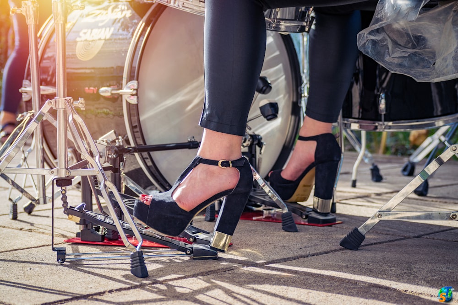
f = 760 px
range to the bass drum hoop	2.00 m
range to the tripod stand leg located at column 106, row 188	1.53 m
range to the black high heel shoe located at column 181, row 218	1.52 m
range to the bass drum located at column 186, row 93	2.12 m
